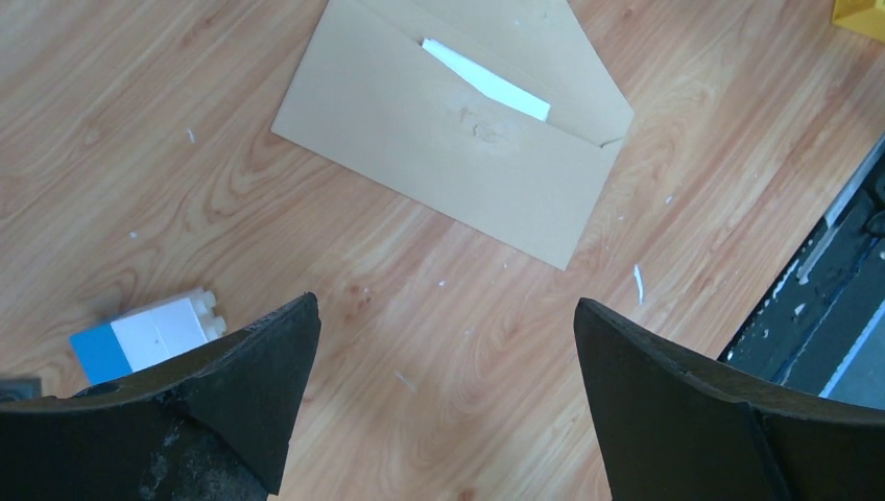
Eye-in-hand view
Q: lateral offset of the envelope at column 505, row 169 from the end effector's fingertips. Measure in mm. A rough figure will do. Right by 39 millimeters.
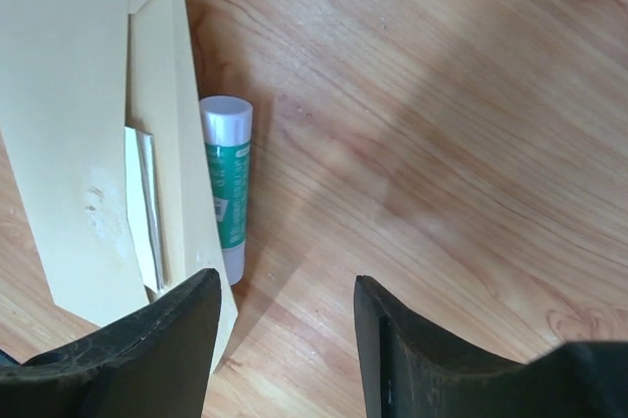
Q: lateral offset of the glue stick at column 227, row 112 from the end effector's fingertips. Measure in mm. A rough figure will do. Left by 20 millimeters.
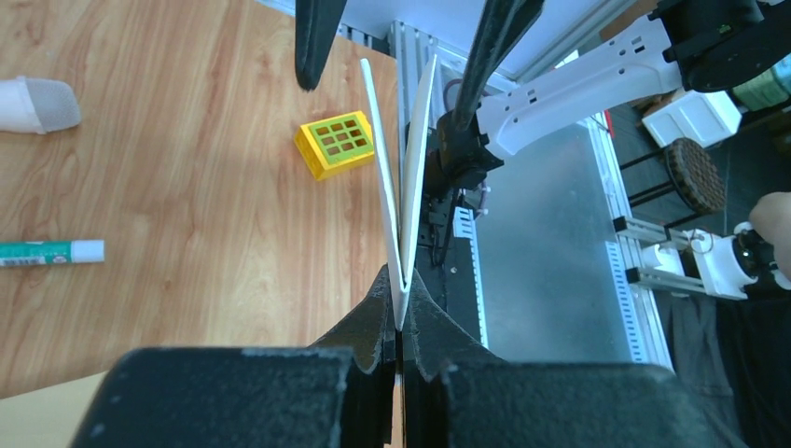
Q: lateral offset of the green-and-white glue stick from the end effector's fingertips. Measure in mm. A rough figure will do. Left by 302 millimeters.
